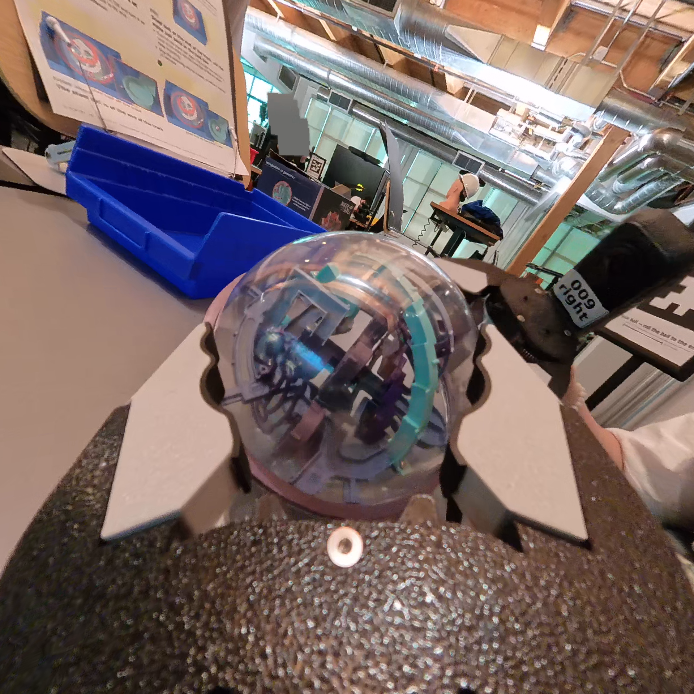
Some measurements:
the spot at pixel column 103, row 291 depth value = 26.4 cm
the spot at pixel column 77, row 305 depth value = 23.4 cm
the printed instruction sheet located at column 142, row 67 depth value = 37.9 cm
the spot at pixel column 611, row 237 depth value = 18.1 cm
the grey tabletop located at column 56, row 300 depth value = 22.8 cm
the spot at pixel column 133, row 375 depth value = 20.3 cm
